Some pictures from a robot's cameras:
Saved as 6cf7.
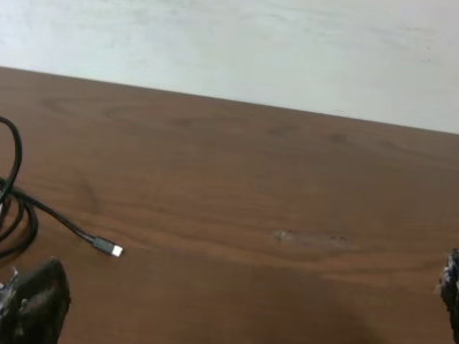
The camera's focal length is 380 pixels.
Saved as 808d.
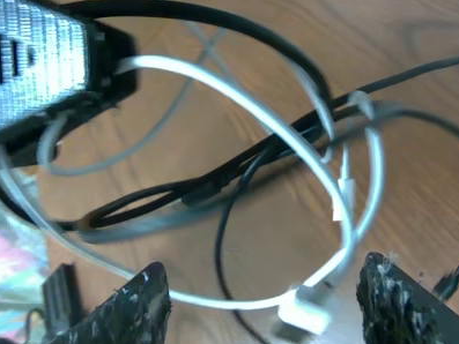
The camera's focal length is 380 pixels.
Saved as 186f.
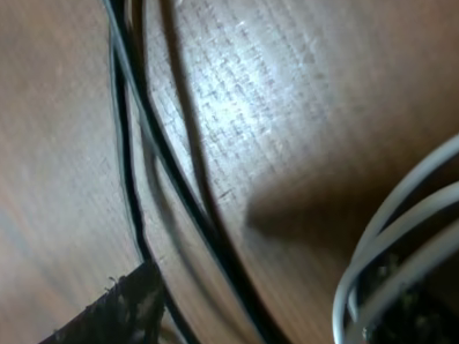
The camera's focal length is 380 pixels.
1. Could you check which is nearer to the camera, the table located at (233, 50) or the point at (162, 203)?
The table located at (233, 50).
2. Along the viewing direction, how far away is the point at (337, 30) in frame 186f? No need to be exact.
77 millimetres.
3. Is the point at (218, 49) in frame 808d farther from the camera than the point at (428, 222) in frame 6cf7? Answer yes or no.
Yes.
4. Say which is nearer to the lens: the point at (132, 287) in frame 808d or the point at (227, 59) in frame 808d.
The point at (132, 287) in frame 808d.
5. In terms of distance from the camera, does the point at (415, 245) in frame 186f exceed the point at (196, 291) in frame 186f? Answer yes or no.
No.
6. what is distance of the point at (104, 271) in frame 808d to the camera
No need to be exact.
633 millimetres.
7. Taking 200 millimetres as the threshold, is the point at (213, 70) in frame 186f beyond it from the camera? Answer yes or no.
No.
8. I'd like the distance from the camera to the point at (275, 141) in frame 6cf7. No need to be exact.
511 millimetres.
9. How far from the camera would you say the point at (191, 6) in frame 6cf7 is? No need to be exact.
547 millimetres.
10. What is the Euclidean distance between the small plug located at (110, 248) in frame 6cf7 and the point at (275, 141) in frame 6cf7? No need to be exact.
269 millimetres.
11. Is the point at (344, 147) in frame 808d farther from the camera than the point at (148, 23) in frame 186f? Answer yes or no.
Yes.
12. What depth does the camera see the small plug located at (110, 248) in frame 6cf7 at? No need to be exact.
327 millimetres.
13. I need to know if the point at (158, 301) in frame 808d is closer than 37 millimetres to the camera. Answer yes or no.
No.
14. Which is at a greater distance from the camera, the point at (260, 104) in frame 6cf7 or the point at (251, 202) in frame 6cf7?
The point at (260, 104) in frame 6cf7.
